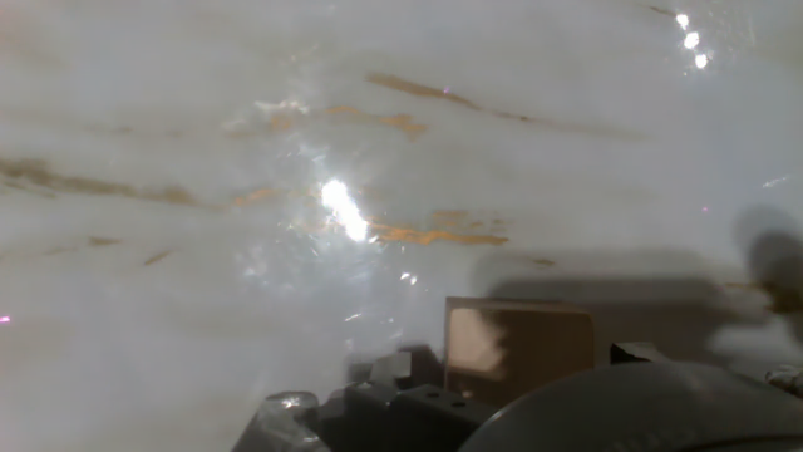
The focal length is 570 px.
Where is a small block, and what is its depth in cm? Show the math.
Pixel: (520, 349)
Endpoints: (445, 350), (595, 356)
Apparent size = √((595 − 445)² + (356 − 350)²) = 150 px
True size ≈ 4.8 cm
Depth = focal length × true size ÷ apparent size = 570 × 4.8 ÷ 150 = 18.2 cm
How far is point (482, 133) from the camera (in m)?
0.244
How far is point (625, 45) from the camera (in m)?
0.245
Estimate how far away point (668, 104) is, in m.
0.244
